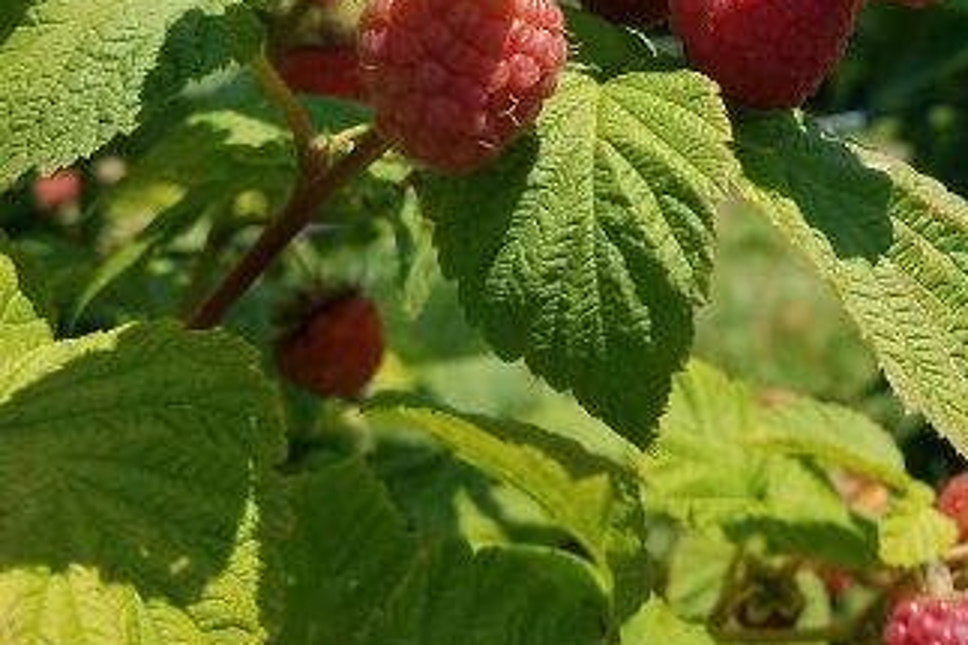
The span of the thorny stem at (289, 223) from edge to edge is 0.003 metres.
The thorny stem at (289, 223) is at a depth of 0.303 metres.
